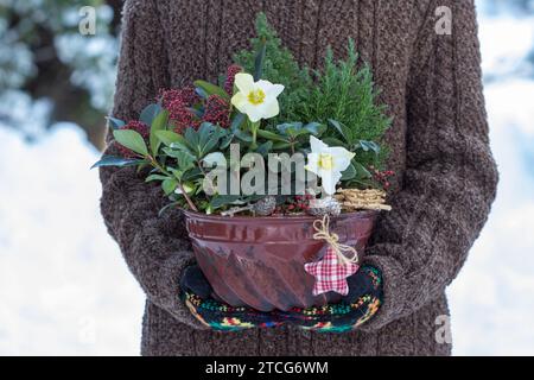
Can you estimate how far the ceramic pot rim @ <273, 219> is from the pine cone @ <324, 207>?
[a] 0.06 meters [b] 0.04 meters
a

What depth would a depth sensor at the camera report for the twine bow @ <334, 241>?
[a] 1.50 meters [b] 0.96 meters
a

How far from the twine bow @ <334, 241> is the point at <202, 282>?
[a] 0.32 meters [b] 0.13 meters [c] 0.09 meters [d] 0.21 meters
d

